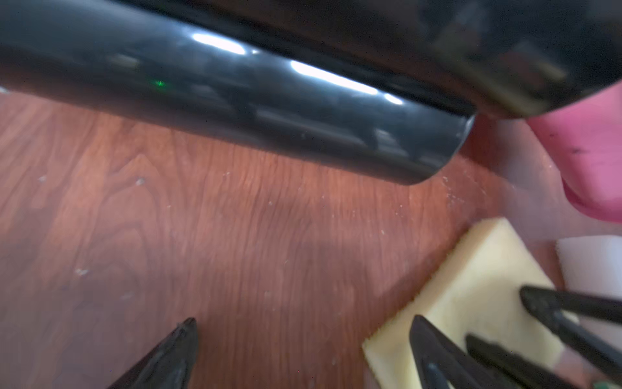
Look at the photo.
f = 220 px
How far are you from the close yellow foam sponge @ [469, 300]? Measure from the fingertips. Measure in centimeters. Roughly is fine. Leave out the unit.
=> 9
